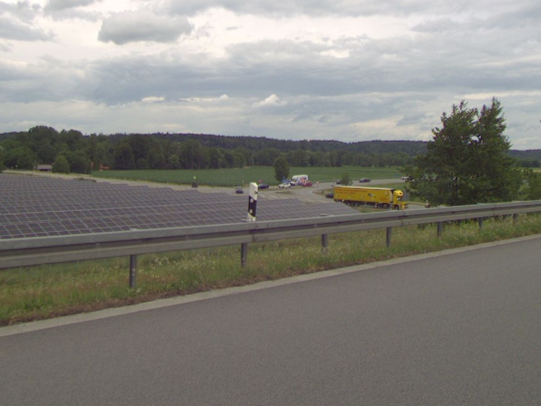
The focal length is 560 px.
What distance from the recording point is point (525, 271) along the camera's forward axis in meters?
8.72

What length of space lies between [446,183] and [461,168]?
3.16 feet

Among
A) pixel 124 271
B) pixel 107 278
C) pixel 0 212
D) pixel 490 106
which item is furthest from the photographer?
pixel 0 212

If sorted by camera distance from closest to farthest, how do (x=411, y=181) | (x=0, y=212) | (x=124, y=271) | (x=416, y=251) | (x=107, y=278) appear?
1. (x=416, y=251)
2. (x=411, y=181)
3. (x=107, y=278)
4. (x=124, y=271)
5. (x=0, y=212)

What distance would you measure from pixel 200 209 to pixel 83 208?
1867cm

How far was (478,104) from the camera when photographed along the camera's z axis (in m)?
27.2

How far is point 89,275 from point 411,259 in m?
41.5

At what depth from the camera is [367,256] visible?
9.59 metres

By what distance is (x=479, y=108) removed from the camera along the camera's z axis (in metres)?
28.9

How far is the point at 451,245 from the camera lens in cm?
1148

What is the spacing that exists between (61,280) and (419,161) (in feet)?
100

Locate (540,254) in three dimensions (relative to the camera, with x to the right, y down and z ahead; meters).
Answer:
(4.76, 0.85, 10.45)

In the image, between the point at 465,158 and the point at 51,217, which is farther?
the point at 51,217

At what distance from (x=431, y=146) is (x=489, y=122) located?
377 centimetres

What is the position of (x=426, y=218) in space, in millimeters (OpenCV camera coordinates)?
(3134, 281, 11766)

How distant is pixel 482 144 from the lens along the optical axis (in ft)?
89.9

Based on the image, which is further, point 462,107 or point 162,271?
point 162,271

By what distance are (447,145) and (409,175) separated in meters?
2.26

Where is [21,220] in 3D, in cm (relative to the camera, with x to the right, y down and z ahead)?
(-2851, 186, 6260)

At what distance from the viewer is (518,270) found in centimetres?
878

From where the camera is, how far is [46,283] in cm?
4398

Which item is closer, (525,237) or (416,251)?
(416,251)

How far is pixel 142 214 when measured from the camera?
212 ft
